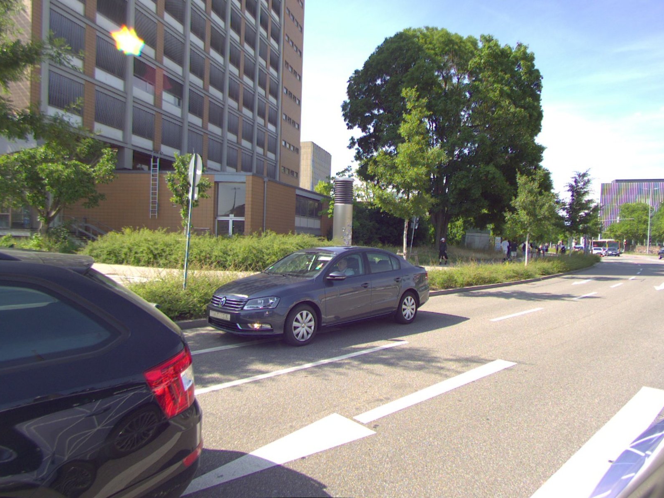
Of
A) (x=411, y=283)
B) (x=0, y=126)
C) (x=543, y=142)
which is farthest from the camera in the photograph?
(x=543, y=142)

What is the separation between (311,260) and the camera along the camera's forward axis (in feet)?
26.5

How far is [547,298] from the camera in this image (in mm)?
12697

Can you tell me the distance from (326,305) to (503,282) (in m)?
12.3

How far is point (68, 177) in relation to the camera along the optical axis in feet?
68.3

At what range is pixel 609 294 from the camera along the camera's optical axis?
46.2 feet

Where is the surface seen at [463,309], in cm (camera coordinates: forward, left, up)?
(984, -305, -137)

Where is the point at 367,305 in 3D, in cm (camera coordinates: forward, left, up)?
(705, -59, -92)

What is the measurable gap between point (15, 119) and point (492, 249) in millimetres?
44578

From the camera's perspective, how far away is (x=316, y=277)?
21.1ft

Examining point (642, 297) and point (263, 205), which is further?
point (263, 205)

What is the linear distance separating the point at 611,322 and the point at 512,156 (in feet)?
86.3

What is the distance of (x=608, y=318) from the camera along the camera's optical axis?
920cm

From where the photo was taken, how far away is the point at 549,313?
31.7 feet

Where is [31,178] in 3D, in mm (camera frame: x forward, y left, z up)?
(21382, 16261, 3682)

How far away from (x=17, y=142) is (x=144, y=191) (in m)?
20.1

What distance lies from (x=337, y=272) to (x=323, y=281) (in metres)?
0.27

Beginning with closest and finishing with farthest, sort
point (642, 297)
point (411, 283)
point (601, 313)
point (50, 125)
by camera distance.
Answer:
point (50, 125) → point (411, 283) → point (601, 313) → point (642, 297)

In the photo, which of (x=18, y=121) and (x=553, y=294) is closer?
(x=18, y=121)

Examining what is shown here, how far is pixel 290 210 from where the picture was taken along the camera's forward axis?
2963 cm

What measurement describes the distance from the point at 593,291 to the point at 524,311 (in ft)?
22.3

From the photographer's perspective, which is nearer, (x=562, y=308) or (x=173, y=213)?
(x=562, y=308)

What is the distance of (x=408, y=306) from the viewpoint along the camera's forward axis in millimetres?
8019
